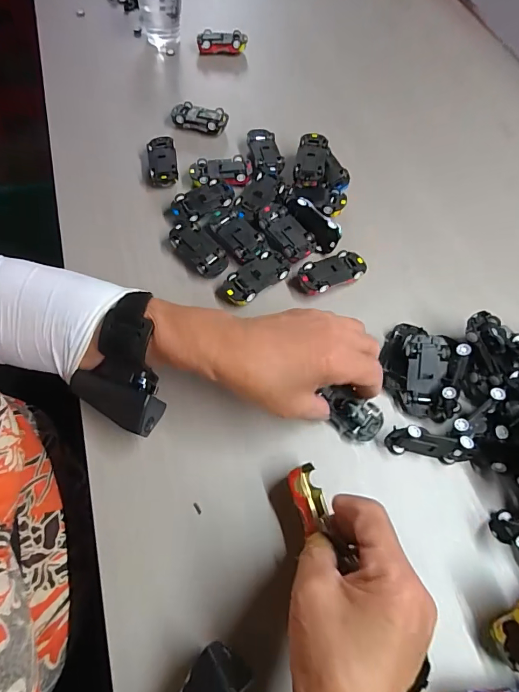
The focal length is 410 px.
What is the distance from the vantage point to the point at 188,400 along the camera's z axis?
32.9 centimetres

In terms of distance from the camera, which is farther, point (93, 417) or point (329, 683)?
point (93, 417)

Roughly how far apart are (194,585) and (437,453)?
202 mm

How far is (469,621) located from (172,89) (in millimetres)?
584

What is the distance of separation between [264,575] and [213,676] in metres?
0.069

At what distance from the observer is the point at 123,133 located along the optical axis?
45.1 cm

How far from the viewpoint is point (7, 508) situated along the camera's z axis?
250 millimetres

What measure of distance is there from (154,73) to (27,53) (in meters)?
1.081

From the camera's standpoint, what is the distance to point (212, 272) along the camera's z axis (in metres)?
0.372

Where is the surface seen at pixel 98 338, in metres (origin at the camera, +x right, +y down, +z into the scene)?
(-0.117, -0.007, 0.283)

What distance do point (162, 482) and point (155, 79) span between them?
1.551ft

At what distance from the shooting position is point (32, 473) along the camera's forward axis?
1.107ft

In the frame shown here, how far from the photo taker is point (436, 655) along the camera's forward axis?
0.301 metres

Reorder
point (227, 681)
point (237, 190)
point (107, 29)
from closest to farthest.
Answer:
point (227, 681), point (237, 190), point (107, 29)

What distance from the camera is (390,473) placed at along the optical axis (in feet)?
1.119

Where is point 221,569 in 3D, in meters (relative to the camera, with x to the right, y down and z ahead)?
(-0.030, 0.152, 0.293)

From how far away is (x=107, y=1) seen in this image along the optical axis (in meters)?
0.536

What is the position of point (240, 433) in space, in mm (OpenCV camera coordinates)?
(-19, 67, 331)

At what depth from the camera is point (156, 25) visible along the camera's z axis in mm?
497

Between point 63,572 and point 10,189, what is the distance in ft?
2.592

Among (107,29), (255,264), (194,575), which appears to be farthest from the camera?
(107,29)

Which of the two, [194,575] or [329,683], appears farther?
[194,575]
